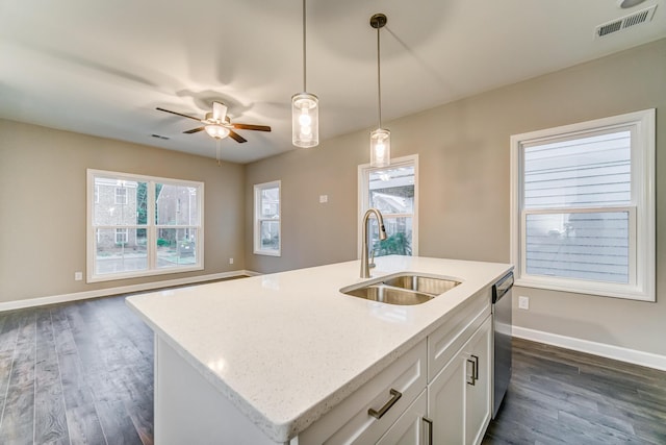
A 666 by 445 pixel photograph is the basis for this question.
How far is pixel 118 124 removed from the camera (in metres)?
3.85

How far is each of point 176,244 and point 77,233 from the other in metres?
1.45

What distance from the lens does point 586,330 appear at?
2.47m

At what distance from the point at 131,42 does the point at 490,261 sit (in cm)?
392

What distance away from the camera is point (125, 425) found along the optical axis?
5.31ft

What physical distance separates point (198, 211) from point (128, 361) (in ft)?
12.3

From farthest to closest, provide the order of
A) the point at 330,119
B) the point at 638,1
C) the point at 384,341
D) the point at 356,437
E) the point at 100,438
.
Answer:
1. the point at 330,119
2. the point at 638,1
3. the point at 100,438
4. the point at 384,341
5. the point at 356,437

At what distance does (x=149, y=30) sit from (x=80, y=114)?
236 cm

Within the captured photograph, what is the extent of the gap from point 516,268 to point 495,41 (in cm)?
212

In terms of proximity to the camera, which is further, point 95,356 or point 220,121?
point 220,121

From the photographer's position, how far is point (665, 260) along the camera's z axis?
2156mm

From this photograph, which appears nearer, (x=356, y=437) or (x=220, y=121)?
(x=356, y=437)

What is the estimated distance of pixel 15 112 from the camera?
342cm

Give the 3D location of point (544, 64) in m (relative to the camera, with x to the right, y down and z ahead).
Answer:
(1.96, -1.46, 2.49)

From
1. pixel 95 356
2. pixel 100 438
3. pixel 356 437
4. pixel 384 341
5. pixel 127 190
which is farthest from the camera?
pixel 127 190

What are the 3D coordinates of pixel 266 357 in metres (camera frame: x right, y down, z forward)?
(-0.16, 0.33, 0.66)

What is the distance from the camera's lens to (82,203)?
424 centimetres

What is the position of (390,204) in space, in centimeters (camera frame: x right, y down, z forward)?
(84, -26, 393)

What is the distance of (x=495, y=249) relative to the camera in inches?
116

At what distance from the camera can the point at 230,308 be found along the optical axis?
40.9 inches

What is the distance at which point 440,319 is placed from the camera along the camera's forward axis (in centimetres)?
93

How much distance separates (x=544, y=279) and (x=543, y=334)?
0.53 m
